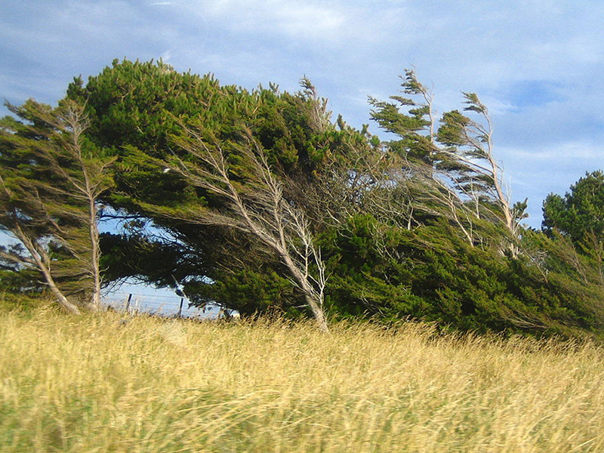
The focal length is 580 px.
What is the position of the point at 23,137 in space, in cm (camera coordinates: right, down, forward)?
(-857, -275, 1780)

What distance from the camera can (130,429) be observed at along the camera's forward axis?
338cm

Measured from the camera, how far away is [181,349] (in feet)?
22.2

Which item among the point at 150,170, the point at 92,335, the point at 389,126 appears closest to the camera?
the point at 92,335

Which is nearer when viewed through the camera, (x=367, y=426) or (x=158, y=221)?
(x=367, y=426)

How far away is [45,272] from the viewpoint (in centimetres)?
1658

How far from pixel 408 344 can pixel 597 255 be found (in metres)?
6.53

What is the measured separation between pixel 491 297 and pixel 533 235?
2.11 meters

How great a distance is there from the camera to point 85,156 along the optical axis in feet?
59.2

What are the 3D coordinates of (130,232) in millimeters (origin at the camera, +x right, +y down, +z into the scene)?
(-5991, 225, 20250)

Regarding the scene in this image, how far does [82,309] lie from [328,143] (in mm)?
9036

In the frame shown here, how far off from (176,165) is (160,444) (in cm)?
1457

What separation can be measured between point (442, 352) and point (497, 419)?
4.88 meters

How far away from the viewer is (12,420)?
3469 millimetres

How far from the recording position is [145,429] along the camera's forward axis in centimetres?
347

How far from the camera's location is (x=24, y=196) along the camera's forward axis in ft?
54.3

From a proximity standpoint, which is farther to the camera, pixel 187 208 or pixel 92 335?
pixel 187 208

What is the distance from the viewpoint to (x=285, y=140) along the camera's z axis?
752 inches

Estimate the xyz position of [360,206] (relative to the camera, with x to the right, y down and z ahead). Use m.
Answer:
(1.94, -0.66, 19.14)

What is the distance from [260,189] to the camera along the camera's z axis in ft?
57.4

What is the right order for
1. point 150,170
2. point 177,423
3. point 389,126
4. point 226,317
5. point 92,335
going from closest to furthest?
point 177,423 → point 92,335 → point 226,317 → point 150,170 → point 389,126

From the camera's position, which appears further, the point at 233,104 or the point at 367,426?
the point at 233,104

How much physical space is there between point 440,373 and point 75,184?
1365 cm
